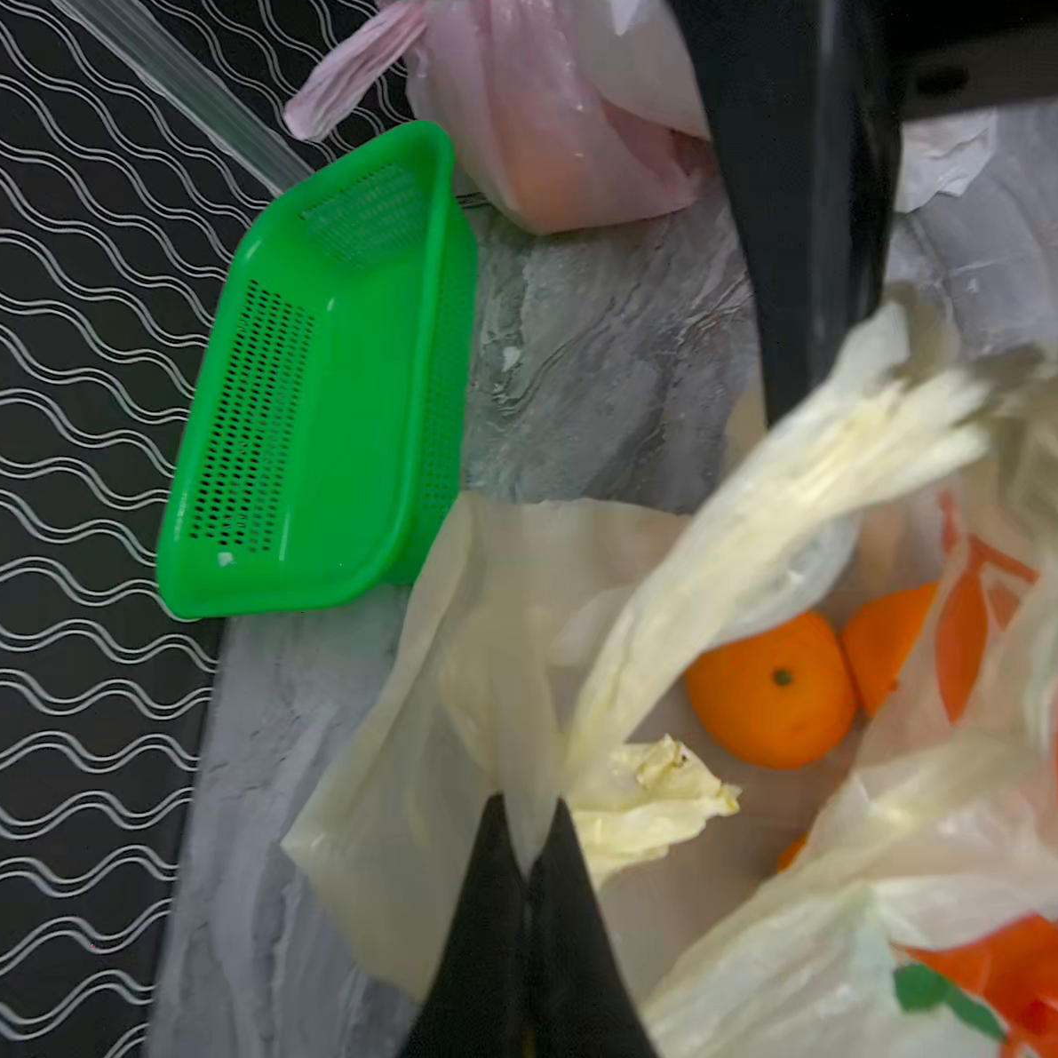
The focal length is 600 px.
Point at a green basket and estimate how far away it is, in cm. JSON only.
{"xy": [315, 487], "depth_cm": 55.4}
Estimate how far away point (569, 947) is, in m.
0.064
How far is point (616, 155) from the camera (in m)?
0.408
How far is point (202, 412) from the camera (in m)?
0.518
